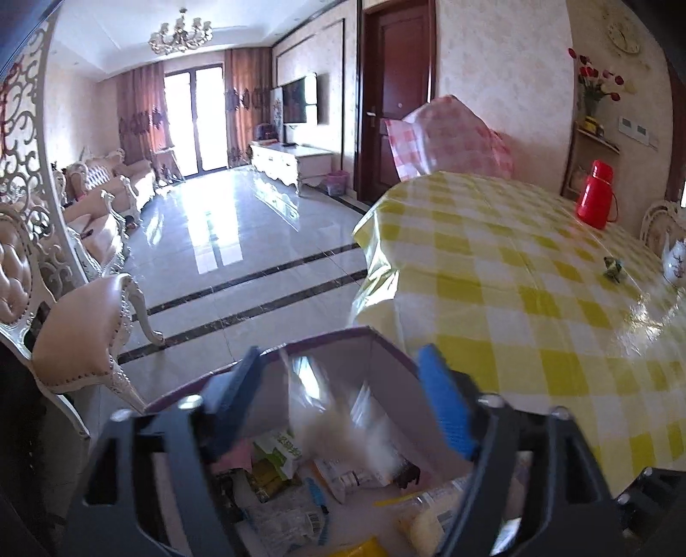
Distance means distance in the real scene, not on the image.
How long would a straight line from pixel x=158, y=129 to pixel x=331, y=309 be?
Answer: Roughly 15.3 feet in a straight line.
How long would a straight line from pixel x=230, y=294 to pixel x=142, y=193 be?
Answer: Roughly 8.7 feet in a straight line.
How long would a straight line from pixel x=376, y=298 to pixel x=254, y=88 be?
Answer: Roughly 17.5 feet in a straight line.
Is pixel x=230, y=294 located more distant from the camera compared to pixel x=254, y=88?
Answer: no
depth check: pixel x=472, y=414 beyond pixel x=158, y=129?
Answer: no
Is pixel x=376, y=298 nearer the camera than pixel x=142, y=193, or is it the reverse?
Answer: That would be pixel x=376, y=298.
